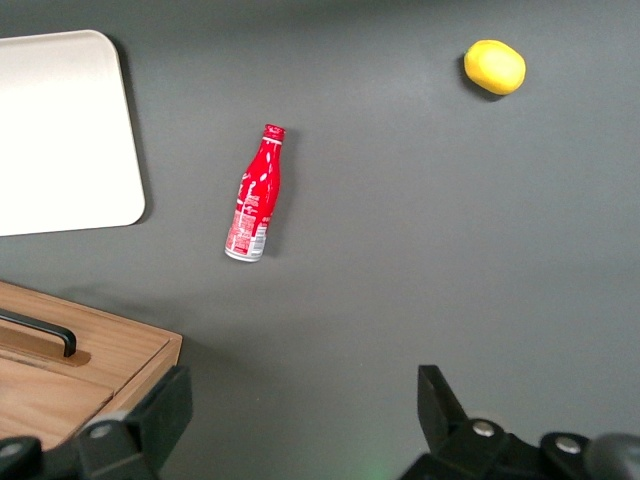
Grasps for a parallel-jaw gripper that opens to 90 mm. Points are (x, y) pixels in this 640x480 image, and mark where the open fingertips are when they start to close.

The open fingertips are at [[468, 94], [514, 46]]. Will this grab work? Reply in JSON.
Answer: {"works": true}

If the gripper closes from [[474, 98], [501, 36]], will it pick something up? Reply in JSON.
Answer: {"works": true}

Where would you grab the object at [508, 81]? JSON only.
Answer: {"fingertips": [[477, 95], [505, 42]]}

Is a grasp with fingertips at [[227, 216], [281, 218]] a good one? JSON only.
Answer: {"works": true}

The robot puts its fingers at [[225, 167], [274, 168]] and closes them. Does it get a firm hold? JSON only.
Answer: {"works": false, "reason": "finger_hits_object"}

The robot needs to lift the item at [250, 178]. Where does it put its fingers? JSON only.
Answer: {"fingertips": [[235, 186], [284, 201]]}

